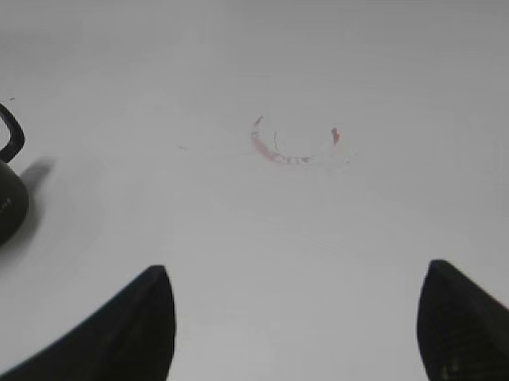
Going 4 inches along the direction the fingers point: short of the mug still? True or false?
True
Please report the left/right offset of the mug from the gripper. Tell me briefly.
For the mug: 8.5 inches to the left.
